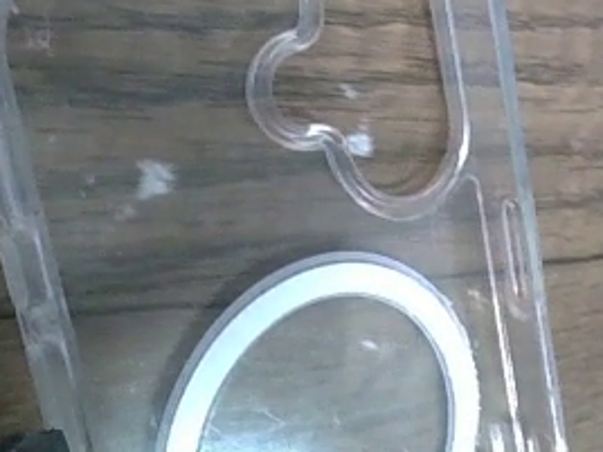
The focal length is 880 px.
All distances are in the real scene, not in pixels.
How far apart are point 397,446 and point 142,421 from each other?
43 millimetres

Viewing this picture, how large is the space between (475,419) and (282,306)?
4.4 centimetres

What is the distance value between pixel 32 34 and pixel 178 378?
4.7 cm

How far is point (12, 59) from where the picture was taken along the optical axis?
0.10 meters

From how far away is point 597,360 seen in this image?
0.540 ft

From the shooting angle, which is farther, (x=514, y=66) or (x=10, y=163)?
(x=514, y=66)

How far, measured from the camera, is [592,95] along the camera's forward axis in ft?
0.52

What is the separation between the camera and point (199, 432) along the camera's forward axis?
12.0 cm

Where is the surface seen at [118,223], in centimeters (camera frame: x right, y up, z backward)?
(-2.3, 0.0, -11.2)

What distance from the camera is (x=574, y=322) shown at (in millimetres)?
161

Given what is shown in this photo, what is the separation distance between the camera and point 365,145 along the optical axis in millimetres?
132

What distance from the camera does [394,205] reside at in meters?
0.14

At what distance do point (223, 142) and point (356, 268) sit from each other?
2.9 centimetres

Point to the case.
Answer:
(262, 288)

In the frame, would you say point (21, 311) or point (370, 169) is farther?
point (370, 169)

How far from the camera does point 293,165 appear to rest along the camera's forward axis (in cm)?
12.6

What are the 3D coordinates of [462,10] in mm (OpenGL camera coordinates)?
(26, 35, -141)

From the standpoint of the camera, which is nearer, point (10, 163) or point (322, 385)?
point (10, 163)
